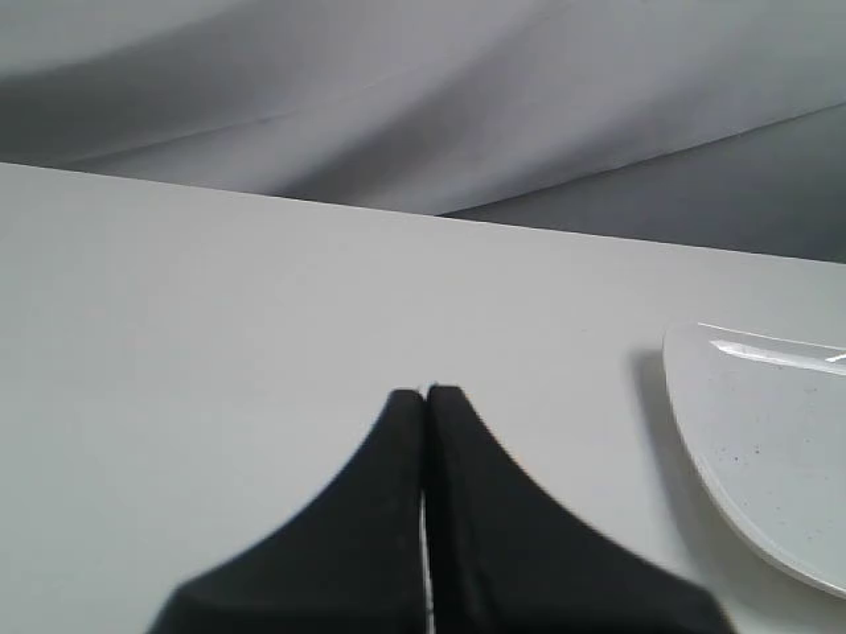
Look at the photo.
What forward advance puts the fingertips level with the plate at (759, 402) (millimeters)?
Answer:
281 millimeters
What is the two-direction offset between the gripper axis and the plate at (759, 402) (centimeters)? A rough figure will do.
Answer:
Right 22 centimeters / down 15 centimeters
